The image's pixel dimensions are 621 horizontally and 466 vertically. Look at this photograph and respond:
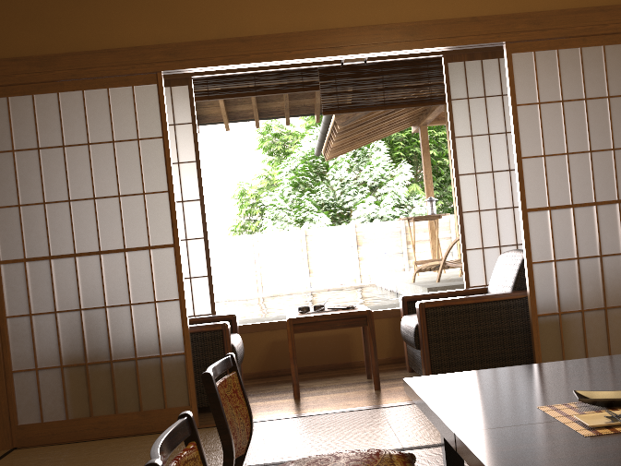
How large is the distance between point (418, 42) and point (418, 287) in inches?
139

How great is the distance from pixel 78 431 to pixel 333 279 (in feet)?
26.2

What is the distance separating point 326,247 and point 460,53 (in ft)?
20.7

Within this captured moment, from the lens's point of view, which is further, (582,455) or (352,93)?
(352,93)

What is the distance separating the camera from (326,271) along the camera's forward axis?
12250 millimetres

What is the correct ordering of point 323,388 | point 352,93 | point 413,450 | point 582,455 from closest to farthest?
point 582,455
point 413,450
point 323,388
point 352,93

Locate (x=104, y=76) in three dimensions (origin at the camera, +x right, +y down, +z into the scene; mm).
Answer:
(-1101, -839, 4471)

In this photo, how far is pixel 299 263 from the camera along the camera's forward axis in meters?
12.2

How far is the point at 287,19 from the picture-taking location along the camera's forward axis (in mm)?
4508

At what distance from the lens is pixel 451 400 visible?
2.63 m

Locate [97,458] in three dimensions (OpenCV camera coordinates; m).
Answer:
(-1.03, 1.09, 3.96)

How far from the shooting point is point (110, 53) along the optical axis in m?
4.46

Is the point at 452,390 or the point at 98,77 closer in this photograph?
the point at 452,390

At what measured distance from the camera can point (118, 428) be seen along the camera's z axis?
4.43m

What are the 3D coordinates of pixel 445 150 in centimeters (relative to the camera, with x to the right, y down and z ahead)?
(310, -188, 1876)

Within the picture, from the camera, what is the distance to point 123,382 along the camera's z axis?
730 cm

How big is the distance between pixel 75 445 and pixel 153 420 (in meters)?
0.42

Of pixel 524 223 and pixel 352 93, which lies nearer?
pixel 524 223

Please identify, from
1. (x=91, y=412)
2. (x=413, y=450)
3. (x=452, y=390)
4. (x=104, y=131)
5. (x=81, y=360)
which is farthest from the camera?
(x=104, y=131)

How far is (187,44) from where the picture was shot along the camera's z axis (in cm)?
447

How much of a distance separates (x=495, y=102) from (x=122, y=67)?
24.6 feet

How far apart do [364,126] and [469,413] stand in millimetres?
7107

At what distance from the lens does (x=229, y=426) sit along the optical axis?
265 cm
